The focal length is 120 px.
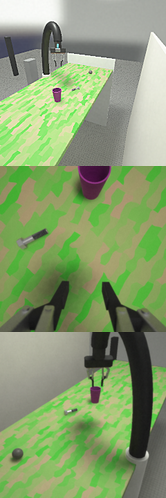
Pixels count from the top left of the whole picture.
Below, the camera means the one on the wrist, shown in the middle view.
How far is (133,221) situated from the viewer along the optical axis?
1.066 feet

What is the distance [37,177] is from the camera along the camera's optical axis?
12.93 inches

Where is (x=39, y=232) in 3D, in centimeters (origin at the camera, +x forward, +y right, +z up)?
(30.4, -10.9, 4.1)

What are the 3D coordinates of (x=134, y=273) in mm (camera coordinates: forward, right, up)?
(318, 138, -66)

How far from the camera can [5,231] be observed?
1.051 feet

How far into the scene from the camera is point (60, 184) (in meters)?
0.328

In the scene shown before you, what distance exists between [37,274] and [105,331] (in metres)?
0.232

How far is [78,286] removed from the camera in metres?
0.315

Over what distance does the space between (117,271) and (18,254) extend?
0.267 metres

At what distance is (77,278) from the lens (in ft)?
1.037

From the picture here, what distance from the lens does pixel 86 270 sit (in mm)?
317

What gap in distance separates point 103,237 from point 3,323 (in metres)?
0.344

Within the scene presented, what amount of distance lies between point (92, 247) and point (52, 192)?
0.603ft

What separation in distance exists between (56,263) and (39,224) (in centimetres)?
11.4

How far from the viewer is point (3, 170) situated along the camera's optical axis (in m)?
0.328

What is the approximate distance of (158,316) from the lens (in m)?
0.313

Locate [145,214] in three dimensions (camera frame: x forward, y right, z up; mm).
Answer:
(326, 172, 95)
